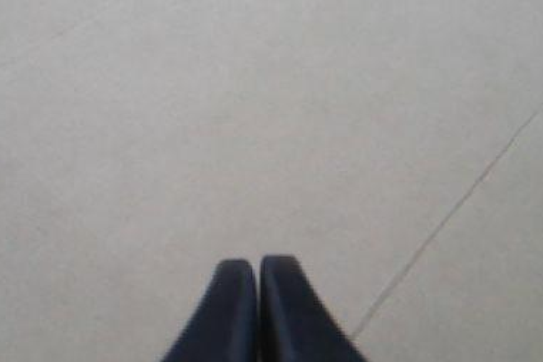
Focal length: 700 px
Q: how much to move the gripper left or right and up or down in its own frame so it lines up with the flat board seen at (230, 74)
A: Left by 1.0 cm, then down by 2.6 cm.
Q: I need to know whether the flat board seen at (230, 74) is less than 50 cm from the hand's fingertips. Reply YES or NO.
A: YES.
